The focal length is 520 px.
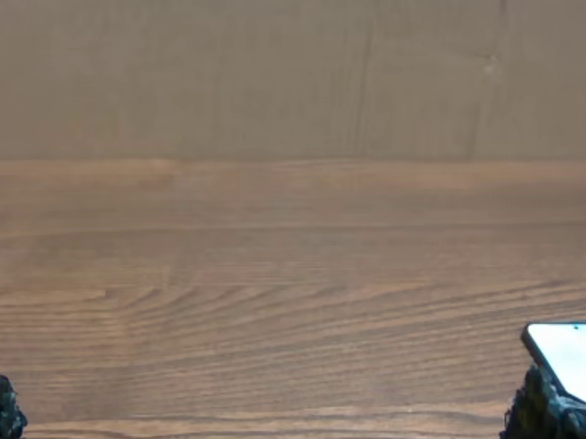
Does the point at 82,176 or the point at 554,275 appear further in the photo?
the point at 82,176

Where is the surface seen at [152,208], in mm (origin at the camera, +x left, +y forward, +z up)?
(139, 508, 11)

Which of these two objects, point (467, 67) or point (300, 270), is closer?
point (300, 270)

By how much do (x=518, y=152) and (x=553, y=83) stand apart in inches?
3.54

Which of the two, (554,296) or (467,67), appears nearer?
(554,296)

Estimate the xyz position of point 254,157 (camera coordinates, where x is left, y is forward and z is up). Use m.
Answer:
(0.047, 0.628, 0.075)

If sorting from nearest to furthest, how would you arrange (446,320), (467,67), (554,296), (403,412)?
(403,412)
(446,320)
(554,296)
(467,67)

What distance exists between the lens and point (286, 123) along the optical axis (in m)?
0.618

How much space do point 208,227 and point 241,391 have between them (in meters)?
0.198

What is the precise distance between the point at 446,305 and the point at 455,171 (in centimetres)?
26.0

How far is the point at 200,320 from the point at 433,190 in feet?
1.036

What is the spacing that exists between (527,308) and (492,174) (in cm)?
25.4

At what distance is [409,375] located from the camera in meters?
0.336

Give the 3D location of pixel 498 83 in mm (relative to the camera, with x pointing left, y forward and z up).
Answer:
(-243, 623, 161)

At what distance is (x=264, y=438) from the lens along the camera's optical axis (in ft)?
0.946

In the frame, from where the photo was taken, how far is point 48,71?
0.560 m

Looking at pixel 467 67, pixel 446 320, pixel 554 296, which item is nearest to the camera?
pixel 446 320

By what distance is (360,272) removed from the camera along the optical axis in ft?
1.417

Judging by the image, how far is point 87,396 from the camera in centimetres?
30.5

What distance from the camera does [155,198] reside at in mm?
525

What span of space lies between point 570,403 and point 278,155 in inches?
22.31

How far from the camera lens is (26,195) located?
0.519 metres

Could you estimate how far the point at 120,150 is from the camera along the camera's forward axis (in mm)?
610
